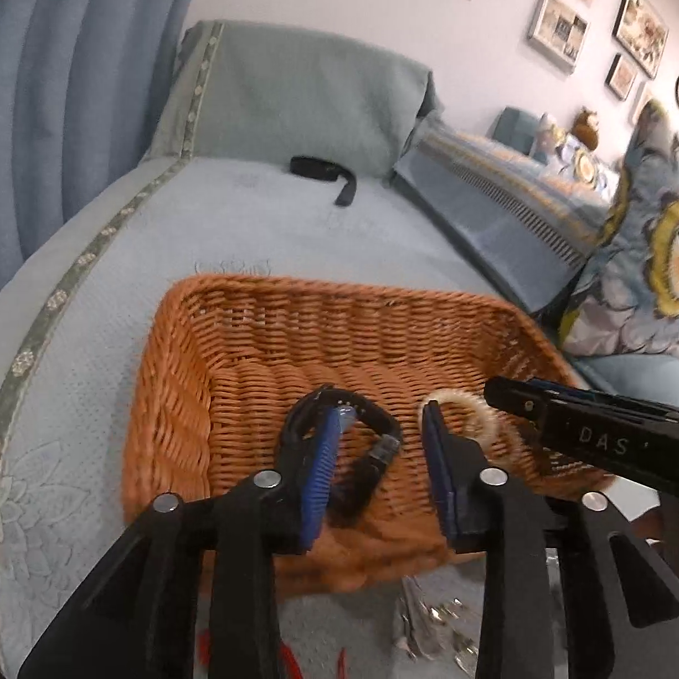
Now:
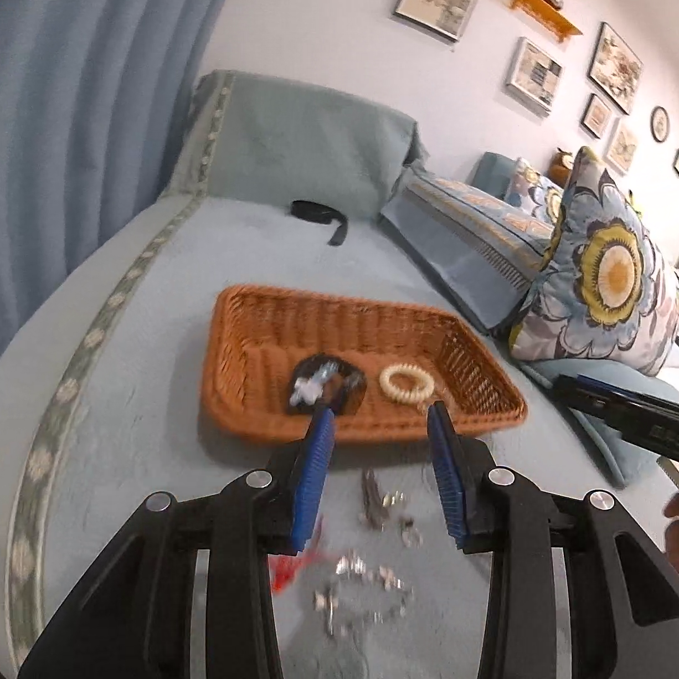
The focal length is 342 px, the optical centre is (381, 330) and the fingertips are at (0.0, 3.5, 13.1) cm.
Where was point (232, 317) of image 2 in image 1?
[189, 325]
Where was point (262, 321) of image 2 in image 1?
[238, 327]
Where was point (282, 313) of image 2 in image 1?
[267, 314]
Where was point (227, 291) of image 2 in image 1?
[179, 288]
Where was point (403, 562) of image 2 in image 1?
out of view
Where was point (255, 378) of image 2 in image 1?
[227, 416]
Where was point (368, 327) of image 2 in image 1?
[394, 327]
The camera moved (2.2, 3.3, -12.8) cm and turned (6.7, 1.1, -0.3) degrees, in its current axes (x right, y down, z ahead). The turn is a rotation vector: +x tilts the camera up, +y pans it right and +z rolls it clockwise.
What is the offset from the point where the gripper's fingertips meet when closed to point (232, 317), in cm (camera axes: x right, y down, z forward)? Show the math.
In image 1: (189, 325)
Lens distortion: too large to triangulate
Depth ≈ 31.0 cm
Right of the camera ≈ -14.4 cm
Down from the camera ≈ -1.3 cm
From the fingertips = (right, down, depth) − fingertips = (-14.4, -1.3, 31.0) − (0.0, 3.5, 13.1) = (-14.4, -4.8, 17.9) cm
Would the fingertips close on that exact spot? no
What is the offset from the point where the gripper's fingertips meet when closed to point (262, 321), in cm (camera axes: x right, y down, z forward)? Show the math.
In image 1: (238, 327)
Lens distortion: small
Without the rotation = (238, 327) rotated by (-6.7, -1.1, 0.3) degrees = (229, 367)
Disparity in y = 367 − 321 = 46 px
Pixels from centre = 367 − 330 = 37 px
Depth = (focal length × move down − pixels from centre × move ahead) / disparity = (342 × 3.3 − 37 × (-12.8)) / 46 = (1128.6 − (-473.6)) / 46 = 1602.2 / 46 = 34.8 cm
Right of the camera ≈ -12.6 cm
Down from the camera ≈ -0.9 cm
From the fingertips = (right, down, depth) − fingertips = (-12.6, -0.9, 34.8) − (0.0, 3.5, 13.1) = (-12.6, -4.4, 21.7) cm
Would the fingertips close on that exact spot? no
